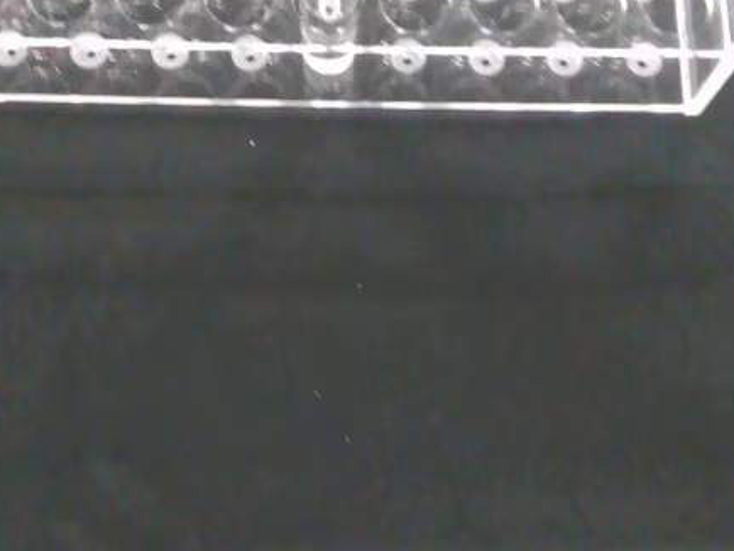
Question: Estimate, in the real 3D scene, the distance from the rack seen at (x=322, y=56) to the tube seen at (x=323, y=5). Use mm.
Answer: approx. 30 mm

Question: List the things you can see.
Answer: A clear plastic rack, a clear tube, a dark surface

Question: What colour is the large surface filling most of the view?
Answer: Dark grey

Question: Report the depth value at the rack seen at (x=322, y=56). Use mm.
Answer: approx. 311 mm

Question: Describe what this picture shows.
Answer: A clear plastic rack with round holes and a clear tube in it sits at the top of the view, with a mostly empty dark surface below.

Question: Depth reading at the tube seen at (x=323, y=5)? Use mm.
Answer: approx. 283 mm

